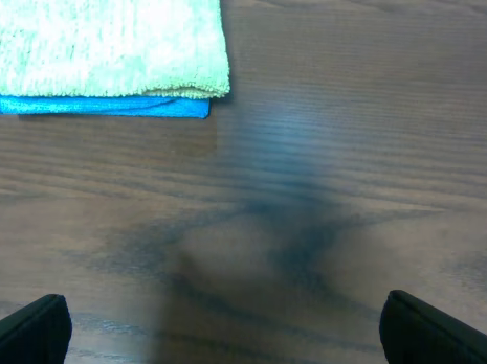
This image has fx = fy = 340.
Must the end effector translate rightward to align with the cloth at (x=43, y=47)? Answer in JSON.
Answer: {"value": false}
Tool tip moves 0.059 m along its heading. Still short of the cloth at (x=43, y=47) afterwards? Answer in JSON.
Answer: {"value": true}
